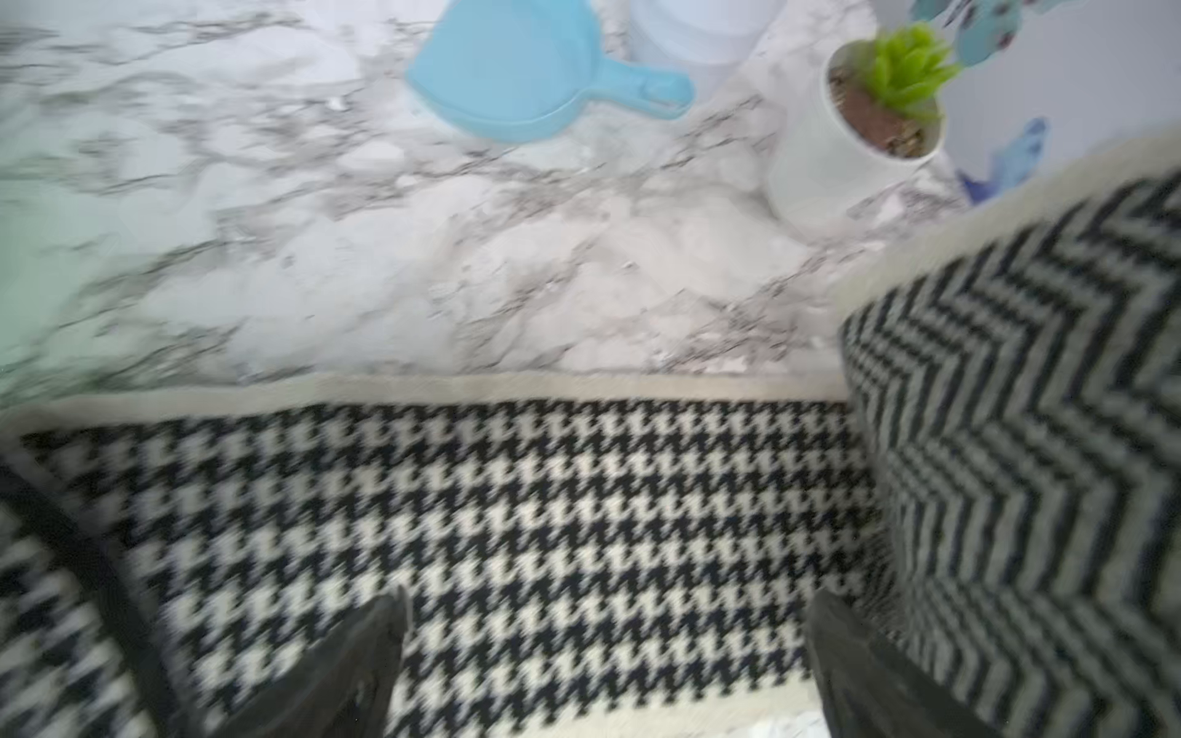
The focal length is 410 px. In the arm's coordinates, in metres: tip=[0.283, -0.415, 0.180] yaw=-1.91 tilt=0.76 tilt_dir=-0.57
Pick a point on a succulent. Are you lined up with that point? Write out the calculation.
Succulent: pixel (888, 96)
Going straight down, the gripper lands at: (539, 540)
Offset right in the picture ≈ 0.201 m
Offset up in the picture ≈ 0.248 m
Picture right, in the arm's axes = (cos(yaw), sin(yaw)) = (cos(-1.91), sin(-1.91)) = (-0.333, -0.943)
Picture up, in the arm's axes = (-sin(yaw), cos(yaw)) = (0.943, -0.333)
Move = offset right × picture right + offset up × picture up = 0.201 × (-0.333, -0.943) + 0.248 × (0.943, -0.333) = (0.167, -0.272) m
Target = tip + move = (0.283, -0.415) + (0.167, -0.272) = (0.450, -0.687) m
Distance to move = √(0.167² + (-0.272)²) = 0.319 m
Lined up (within 0.02 m)? 0.319 ≥ 0.02, so no
